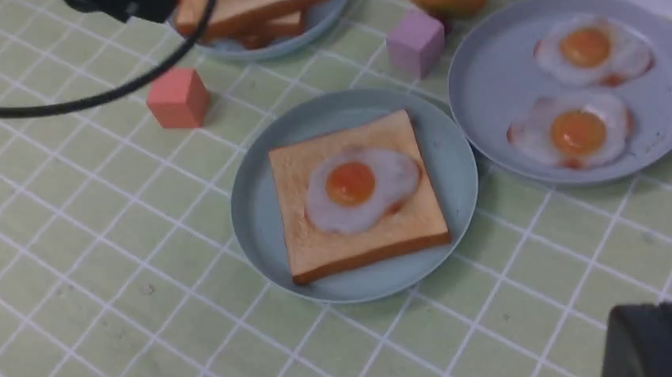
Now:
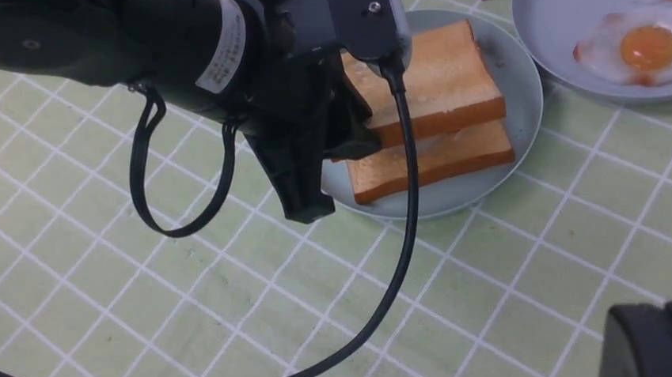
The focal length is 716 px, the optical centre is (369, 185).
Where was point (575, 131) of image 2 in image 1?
[509, 214]
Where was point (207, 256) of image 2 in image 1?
[139, 340]
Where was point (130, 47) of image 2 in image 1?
moved
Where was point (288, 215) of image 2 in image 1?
moved
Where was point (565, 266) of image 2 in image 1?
[500, 351]
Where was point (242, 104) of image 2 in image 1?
moved
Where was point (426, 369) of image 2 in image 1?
out of view
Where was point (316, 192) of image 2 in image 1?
moved
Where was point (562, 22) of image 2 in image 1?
[496, 104]
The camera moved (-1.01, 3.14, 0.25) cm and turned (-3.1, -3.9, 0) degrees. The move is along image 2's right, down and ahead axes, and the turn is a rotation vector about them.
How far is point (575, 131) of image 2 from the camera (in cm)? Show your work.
Same point in image 1: (509, 214)
Lens distortion: small
With the camera's turn undone = (509, 214) rotated by (3.1, 3.9, 0) degrees = (560, 175)
Disparity in y = 175 - 131 = 44 px
Pixels from centre = 175 - 185 = -10 px
Depth = (focal length * move down - pixels from centre * move ahead) / disparity = (716 * 3.14 - (-10) * 0.25) / 44 = (2248.24 - (-2.5)) / 44 = 2250.74 / 44 = 51.2 cm
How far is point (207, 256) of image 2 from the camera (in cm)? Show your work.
Same point in image 1: (139, 340)
Lens distortion: small
With the camera's turn undone = (139, 340) rotated by (3.1, 3.9, 0) degrees = (194, 297)
Disparity in y = 297 - 256 = 41 px
Pixels from centre = 297 - 185 = 112 px
Depth = (focal length * move down - pixels from centre * move ahead) / disparity = (716 * 3.14 - 112 * 0.25) / 41 = (2248.24 - 28) / 41 = 2220.24 / 41 = 54.2 cm
